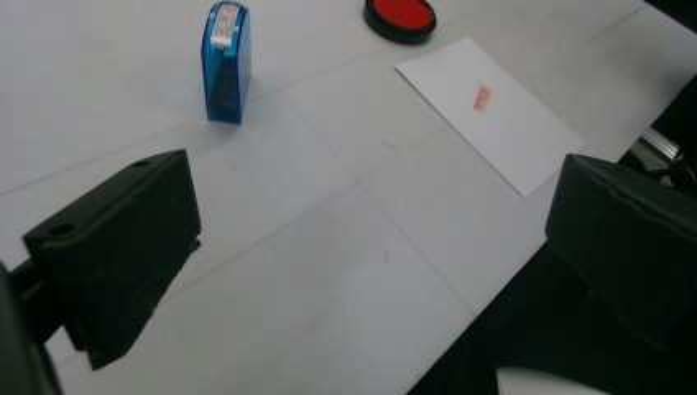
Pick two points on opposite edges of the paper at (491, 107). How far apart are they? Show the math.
True size ≈ 14.4 cm
Endpoints: (436, 52), (554, 171)
Size in pixels = √((554 − 436)² + (171 − 52)²) = 168 px
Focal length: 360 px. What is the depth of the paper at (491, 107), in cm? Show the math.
Distance = focal length × true size ÷ size in pixels = 360 × 14.4 ÷ 168 = 30.9 cm
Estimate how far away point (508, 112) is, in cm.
30.5
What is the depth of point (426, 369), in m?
0.18
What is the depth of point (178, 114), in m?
0.23
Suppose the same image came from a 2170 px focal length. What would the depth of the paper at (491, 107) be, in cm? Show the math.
Distance = focal length × true size ÷ size in pixels = 2170 × 14.4 ÷ 168 = 186.0 cm
